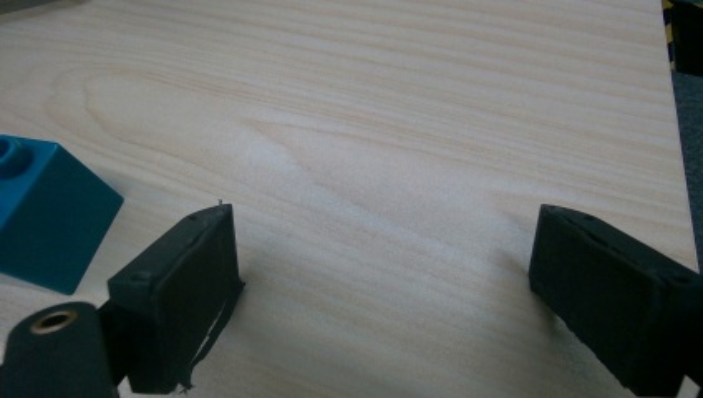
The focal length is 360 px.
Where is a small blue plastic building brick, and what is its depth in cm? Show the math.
Position in the image: (60, 204)
Edge pixels: (24, 280), (67, 151)
Size in the image = sqrt((67 - 24)**2 + (280 - 151)**2) = 136 px
Real size ~ 3.3 cm
Depth = focal length * real size / size in the image = 360 * 3.3 / 136 = 8.7 cm
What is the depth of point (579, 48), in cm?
14.6
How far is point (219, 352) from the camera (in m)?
0.09
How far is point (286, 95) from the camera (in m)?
0.14
